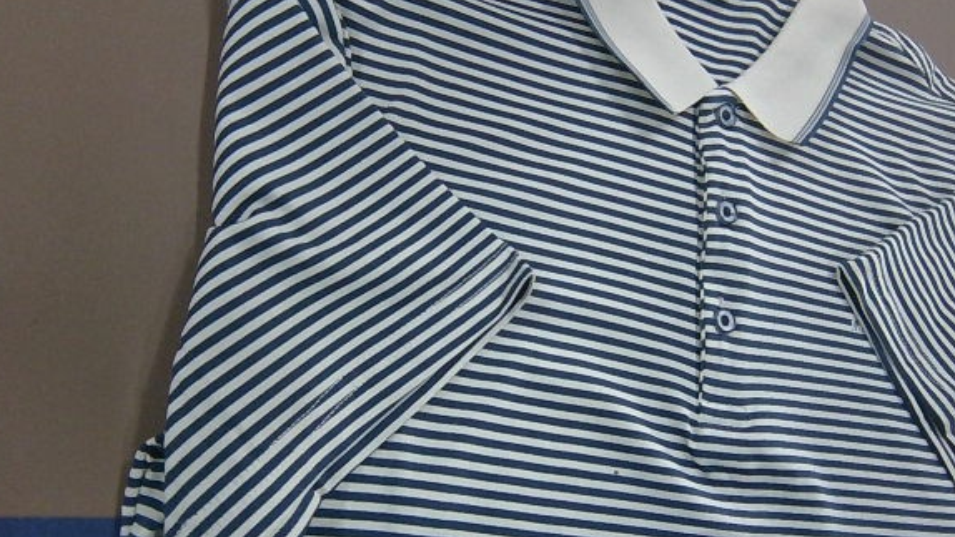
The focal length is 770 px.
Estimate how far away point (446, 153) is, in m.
0.315
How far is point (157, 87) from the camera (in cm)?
28.1
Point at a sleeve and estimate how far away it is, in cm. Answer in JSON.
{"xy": [350, 283], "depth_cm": 28.2}
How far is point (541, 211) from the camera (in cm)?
32.4
